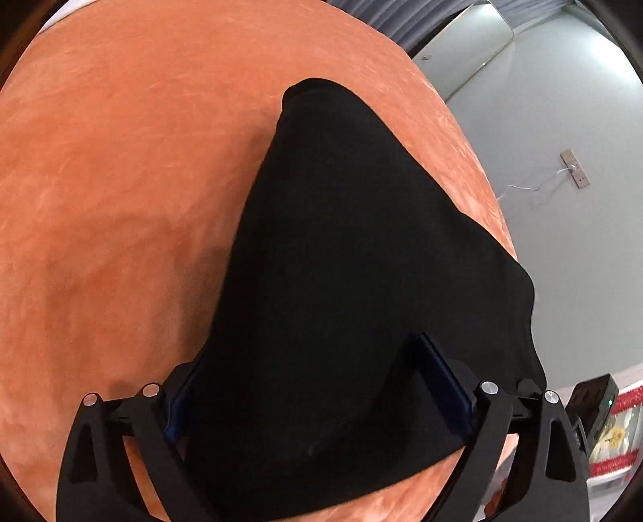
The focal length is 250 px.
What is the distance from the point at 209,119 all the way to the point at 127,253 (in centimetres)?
10.6

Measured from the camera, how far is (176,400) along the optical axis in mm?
64

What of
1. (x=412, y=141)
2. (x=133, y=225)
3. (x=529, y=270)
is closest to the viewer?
(x=133, y=225)

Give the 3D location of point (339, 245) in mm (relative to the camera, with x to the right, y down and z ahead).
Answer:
(7, -11, 112)

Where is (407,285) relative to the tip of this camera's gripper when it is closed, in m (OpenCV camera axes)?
(0.047, -0.026, 0.002)

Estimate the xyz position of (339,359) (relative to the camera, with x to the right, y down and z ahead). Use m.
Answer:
(0.007, 0.038, 0.100)

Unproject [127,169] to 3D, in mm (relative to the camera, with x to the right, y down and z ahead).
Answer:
(-106, -54, 96)

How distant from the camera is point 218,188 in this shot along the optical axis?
0.405ft

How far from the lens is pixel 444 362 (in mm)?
92

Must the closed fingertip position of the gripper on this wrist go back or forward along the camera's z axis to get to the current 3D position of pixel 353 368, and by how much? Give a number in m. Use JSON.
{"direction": "back", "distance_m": 0.029}

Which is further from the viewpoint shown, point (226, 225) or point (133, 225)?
point (226, 225)

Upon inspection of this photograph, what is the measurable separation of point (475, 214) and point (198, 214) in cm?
39.3

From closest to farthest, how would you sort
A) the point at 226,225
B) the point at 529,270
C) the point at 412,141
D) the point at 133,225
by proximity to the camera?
the point at 133,225
the point at 226,225
the point at 412,141
the point at 529,270

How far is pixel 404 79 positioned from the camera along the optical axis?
47.5cm

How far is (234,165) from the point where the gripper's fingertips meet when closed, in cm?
11.1

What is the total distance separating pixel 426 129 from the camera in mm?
364

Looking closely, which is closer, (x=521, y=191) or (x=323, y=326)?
(x=323, y=326)

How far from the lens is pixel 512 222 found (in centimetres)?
108.4

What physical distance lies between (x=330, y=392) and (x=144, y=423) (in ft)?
0.24

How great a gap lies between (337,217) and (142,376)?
11.4 cm

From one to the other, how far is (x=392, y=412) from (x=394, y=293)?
62mm

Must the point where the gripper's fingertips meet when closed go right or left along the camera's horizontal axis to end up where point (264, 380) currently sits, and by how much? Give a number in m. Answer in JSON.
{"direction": "left", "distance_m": 0.021}

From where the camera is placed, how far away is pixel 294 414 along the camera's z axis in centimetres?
8.4

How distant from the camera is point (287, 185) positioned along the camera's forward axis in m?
0.11

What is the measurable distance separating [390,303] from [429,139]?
351mm

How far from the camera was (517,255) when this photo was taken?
1.04 m

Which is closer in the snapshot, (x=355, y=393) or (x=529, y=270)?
(x=355, y=393)
